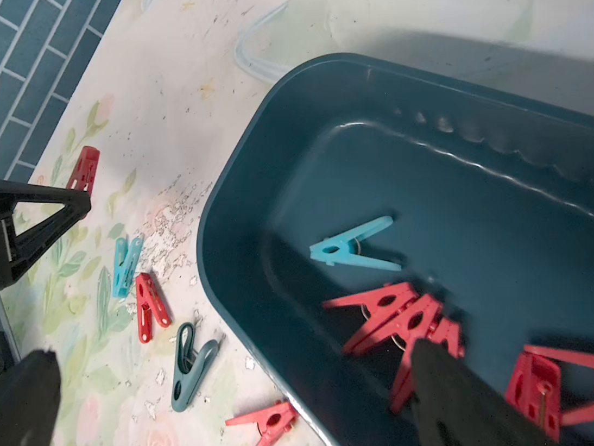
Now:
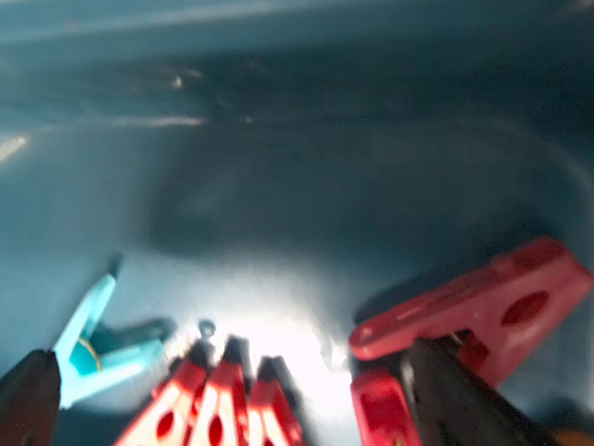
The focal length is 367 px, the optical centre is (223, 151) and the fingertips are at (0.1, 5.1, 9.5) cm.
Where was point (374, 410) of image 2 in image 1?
[537, 367]
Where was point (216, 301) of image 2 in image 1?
[444, 265]
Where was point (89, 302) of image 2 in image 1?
[371, 225]
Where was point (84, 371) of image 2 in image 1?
[352, 252]
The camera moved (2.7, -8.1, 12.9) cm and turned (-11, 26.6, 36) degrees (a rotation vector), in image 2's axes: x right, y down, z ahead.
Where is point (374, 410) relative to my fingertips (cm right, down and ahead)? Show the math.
In image 1: (537, 367)
Lens distortion: small
With the camera's turn undone = (537, 367) rotated by (11, -26.6, -36) degrees = (341, 129)
Disparity in y = 129 - 410 = -281 px
Pixels from centre = 129 - 151 = -22 px
Depth = (focal length * move down - pixels from centre * move ahead) / disparity = (367 * (-8.1) - (-22) * 12.9) / (-281) = (-2972.7 - (-283.8)) / (-281) = -2688.9 / (-281) = 9.6 cm
Right of the camera ≈ 3.9 cm
Down from the camera ≈ 6.3 cm
From the fingertips = (right, down, depth) - fingertips = (3.9, 6.3, 9.6) - (0.1, 5.1, 9.5) = (3.8, 1.2, 0.1) cm
Would the fingertips close on that exact spot? maybe
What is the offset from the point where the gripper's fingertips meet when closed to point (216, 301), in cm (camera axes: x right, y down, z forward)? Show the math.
In image 1: (444, 265)
Lens distortion: small
With the camera's turn undone = (444, 265) rotated by (11, -26.6, -36) degrees = (259, 105)
Disparity in y = 105 - 301 = -196 px
Pixels from centre = 105 - 151 = -46 px
Depth = (focal length * move down - pixels from centre * move ahead) / disparity = (367 * (-8.1) - (-46) * 12.9) / (-196) = (-2972.7 - (-593.4)) / (-196) = -2379.3 / (-196) = 12.1 cm
Right of the camera ≈ -0.2 cm
Down from the camera ≈ 4.6 cm
From the fingertips = (right, down, depth) - fingertips = (-0.2, 4.6, 12.1) - (0.1, 5.1, 9.5) = (-0.3, -0.5, 2.6) cm
Would the fingertips close on that exact spot? no
